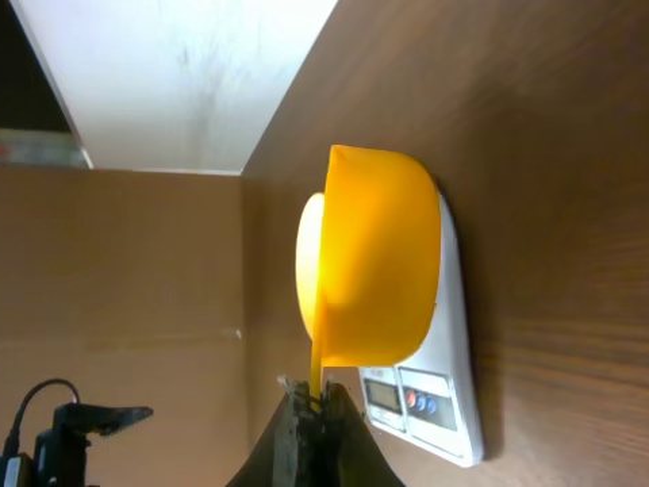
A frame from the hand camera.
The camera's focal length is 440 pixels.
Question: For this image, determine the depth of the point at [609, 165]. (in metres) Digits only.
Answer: 0.211

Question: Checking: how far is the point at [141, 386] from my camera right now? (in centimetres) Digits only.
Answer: 101.4

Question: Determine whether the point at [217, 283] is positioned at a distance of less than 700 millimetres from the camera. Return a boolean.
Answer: False

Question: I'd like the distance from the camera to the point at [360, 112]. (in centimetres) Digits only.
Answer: 47.5

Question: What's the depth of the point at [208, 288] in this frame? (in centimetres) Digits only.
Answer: 109.6

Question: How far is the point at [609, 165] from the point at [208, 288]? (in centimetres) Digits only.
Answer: 99.4

